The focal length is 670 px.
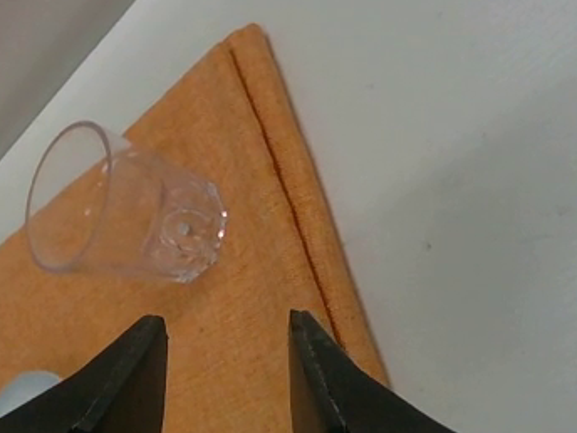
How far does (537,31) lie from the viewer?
298mm

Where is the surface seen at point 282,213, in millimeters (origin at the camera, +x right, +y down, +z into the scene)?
(-3, -1, 346)

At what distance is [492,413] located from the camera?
268 millimetres

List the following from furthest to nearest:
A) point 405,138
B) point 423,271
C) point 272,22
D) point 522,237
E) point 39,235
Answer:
point 272,22
point 39,235
point 405,138
point 423,271
point 522,237

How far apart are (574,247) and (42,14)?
462 millimetres

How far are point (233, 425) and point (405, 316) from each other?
0.366 feet

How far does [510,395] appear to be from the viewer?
0.265 m

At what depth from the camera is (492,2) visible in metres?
0.316

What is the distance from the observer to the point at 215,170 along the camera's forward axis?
1.309 ft

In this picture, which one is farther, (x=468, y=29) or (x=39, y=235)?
(x=39, y=235)

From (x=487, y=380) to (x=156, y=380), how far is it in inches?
7.13

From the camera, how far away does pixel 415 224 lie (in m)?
0.313

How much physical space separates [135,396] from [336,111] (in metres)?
0.276

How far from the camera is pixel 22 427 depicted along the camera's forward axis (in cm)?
8.2

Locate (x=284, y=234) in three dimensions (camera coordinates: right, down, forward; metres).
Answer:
(-0.002, 0.009, 0.341)

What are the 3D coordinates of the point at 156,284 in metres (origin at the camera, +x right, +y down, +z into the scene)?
(-0.084, 0.044, 0.419)

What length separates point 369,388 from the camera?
0.323ft

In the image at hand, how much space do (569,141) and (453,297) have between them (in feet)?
0.261

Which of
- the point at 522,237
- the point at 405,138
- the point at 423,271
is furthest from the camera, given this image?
the point at 405,138

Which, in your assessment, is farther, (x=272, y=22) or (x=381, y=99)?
(x=272, y=22)

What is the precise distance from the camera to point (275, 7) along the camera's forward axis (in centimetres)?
41.6

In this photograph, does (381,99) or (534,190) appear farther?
(381,99)

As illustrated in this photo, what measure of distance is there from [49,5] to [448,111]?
376mm
